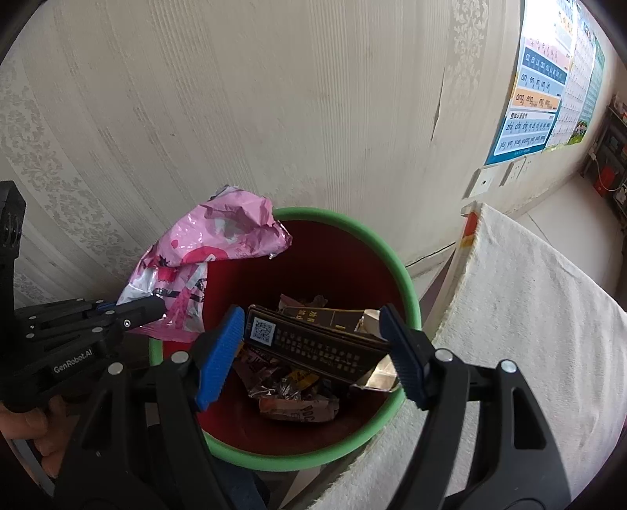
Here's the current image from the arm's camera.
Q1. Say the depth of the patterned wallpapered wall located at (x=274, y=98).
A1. About 192 mm

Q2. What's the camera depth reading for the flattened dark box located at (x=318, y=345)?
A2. About 107 mm

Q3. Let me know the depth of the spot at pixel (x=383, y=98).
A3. About 224 mm

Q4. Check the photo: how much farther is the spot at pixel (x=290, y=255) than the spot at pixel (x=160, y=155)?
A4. About 105 mm

